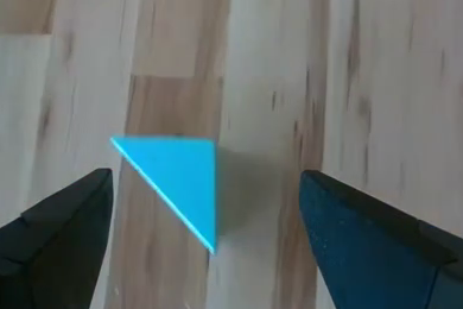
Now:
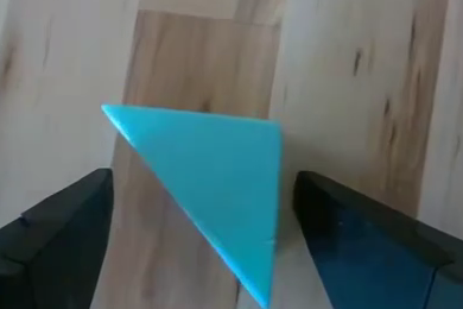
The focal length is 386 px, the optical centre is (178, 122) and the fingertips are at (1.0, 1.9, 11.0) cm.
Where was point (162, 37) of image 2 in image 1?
[147, 92]
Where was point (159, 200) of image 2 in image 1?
[151, 198]
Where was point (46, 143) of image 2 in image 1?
[75, 169]
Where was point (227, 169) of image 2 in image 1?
[186, 170]
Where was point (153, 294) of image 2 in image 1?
[151, 268]
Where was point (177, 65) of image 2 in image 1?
[158, 110]
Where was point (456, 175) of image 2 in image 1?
[343, 169]
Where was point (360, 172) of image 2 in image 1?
[282, 172]
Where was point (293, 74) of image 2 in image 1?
[234, 111]
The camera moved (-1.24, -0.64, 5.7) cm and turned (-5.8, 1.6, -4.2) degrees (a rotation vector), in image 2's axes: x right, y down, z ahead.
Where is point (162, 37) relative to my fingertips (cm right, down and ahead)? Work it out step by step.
In image 1: (147, 92)
Lens distortion: small
With the camera's turn undone = (147, 92) rotated by (5.8, -1.6, 4.2) degrees = (139, 50)
Parallax in x = 139 - 162 = -23 px
Pixels from centre = 139 - 178 = -39 px
Depth = (focal length * move right - pixels from centre * move ahead) / parallax = (386 * (-1.24) - (-39) * 5.7) / (-23) = (-478.64 - (-222.3)) / (-23) = -256.34 / (-23) = 11.1 cm
Right of the camera = (x - centre x) * depth / focal length = (162 - 178) * 11.1 / 386 = -0.5 cm
Down from the camera = (y - centre y) * depth / focal length = (37 - 122) * 11.1 / 386 = -2.4 cm
Offset = (right, down, depth) - fingertips = (-0.5, -2.4, 11.1) - (1.0, 1.9, 11.0) = (-1.5, -4.3, 0.1) cm
Between the fingers? no
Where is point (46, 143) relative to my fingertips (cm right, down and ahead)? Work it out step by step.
In image 1: (75, 169)
Lens distortion: small
With the camera's turn undone = (75, 169) rotated by (5.8, -1.6, 4.2) degrees = (62, 122)
Parallax in y = 122 - 143 = -21 px
Pixels from centre = 122 - 122 = 0 px
Depth = (focal length * move down - pixels from centre * move ahead) / parallax = (386 * (-0.64) - 0 * 5.7) / (-21) = (-247.04 - 0) / (-21) = -247.04 / (-21) = 11.8 cm
Right of the camera = (x - centre x) * depth / focal length = (46 - 178) * 11.8 / 386 = -4.0 cm
Down from the camera = (y - centre y) * depth / focal length = (143 - 122) * 11.8 / 386 = 0.6 cm
Offset = (right, down, depth) - fingertips = (-4.0, 0.6, 11.8) - (1.0, 1.9, 11.0) = (-5.0, -1.3, 0.8) cm
Between the fingers? no
